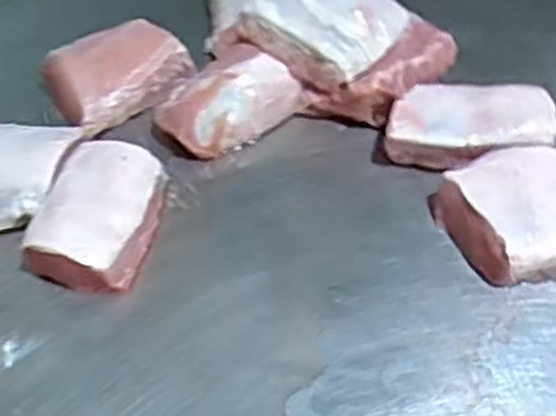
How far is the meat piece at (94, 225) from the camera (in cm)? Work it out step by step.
Opposite edges: (131, 143), (68, 287)
True size ≈ 16.2 cm
Size in pixels = √((131 − 68)² + (287 − 143)²) = 157 px
Focal length ≈ 800 px
Depth = focal length × true size / size in pixels = 800 × 16.2 / 157 = 82.5 cm
